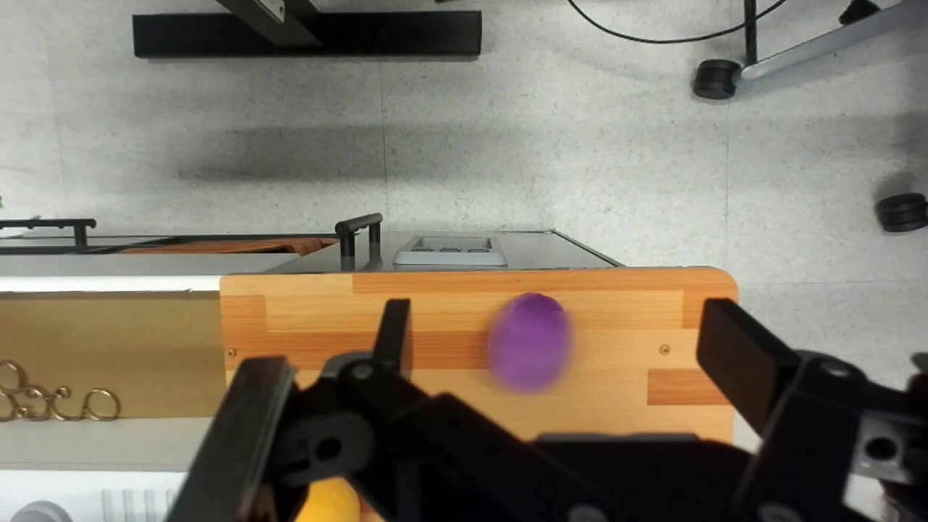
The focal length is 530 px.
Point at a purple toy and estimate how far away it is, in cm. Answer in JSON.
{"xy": [530, 332], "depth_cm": 39.6}
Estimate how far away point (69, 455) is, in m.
0.477
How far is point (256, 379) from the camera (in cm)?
11.0
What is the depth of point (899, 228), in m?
0.927
